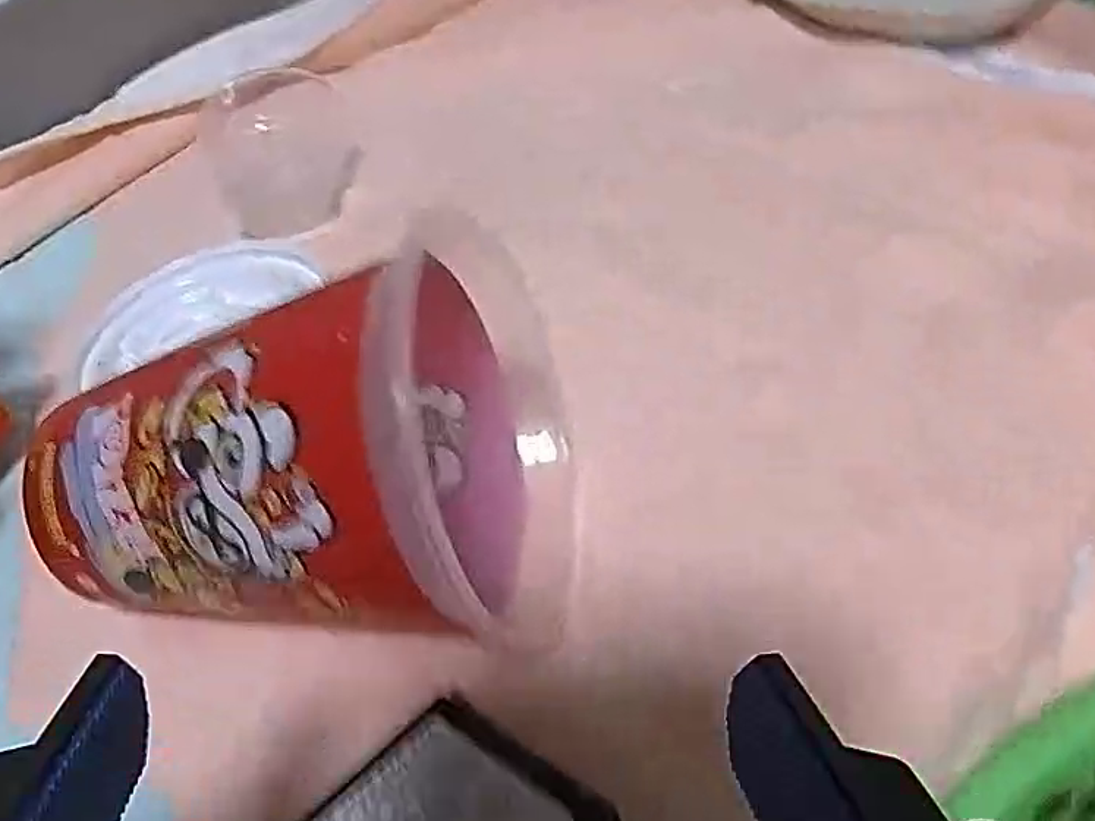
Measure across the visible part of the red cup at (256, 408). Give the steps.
True size ≈ 12.1 cm
Edge pixels: (80, 392), (567, 437)
Size in the image = √((567 - 80)² + (437 - 392)²) = 489 px
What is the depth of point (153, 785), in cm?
19.1
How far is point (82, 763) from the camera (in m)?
0.093
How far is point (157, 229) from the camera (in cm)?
40.6
